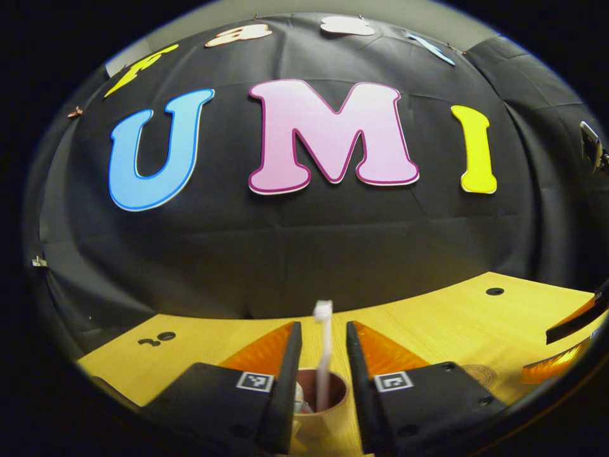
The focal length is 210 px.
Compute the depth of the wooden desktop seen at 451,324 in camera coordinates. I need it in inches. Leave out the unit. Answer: 10.8
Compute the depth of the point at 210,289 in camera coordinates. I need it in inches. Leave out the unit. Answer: 16.5
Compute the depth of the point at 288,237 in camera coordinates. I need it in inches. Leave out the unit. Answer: 15.9
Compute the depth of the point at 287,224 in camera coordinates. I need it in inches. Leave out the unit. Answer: 15.7
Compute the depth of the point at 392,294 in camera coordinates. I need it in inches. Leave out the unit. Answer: 17.1
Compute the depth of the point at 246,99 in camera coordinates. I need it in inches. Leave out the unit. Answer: 13.8
